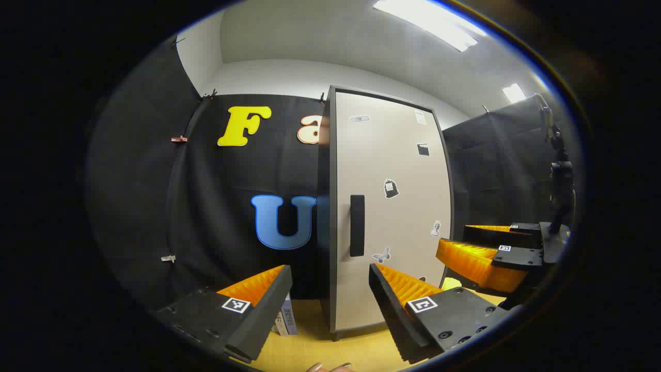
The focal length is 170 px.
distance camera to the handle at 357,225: 37.4 cm
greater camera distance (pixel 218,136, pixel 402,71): pixel 402,71
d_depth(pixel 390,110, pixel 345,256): 9.7 cm
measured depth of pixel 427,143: 46.2 cm
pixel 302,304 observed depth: 63.7 cm
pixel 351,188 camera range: 39.4 cm
